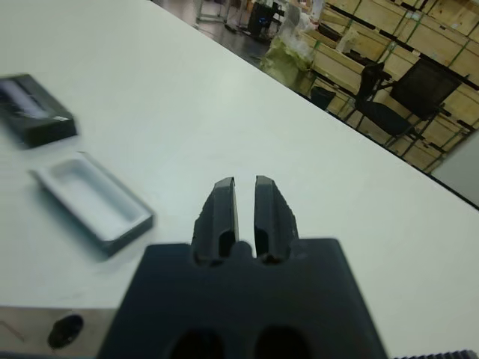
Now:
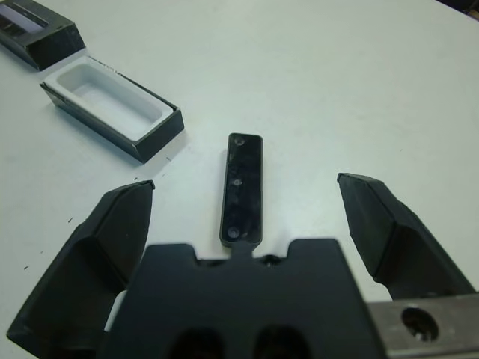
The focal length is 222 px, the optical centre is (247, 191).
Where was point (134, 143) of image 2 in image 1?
[108, 243]
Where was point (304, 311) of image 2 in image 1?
on the gripper
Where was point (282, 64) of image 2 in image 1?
[246, 177]
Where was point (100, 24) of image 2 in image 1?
[98, 115]
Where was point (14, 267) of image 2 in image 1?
out of view
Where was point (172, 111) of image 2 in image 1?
[148, 215]
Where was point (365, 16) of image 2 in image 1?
[312, 144]
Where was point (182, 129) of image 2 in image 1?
[153, 227]
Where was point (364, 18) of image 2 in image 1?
[311, 145]
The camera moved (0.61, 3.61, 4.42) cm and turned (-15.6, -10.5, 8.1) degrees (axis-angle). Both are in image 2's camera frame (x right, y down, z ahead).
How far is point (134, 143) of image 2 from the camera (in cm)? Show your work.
Same point in image 1: (108, 243)
Lens distortion: small
Corrected for the turn = (108, 243) rotated by (15.6, 10.5, -8.1) degrees = (166, 194)
Shift in y = 194 - 143 = 51 px
Pixels from centre = 194 - 191 = 3 px
Depth = (focal length × move down - pixels from centre × move ahead) / shift = (222 × 3.61 - 3 × 4.42) / 51 = (801.42 - 13.26) / 51 = 788.16 / 51 = 15.5 cm
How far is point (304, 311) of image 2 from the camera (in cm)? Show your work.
Same point in image 1: it moves with the camera, so can't triangulate
Estimated depth ≈ 4.5 cm
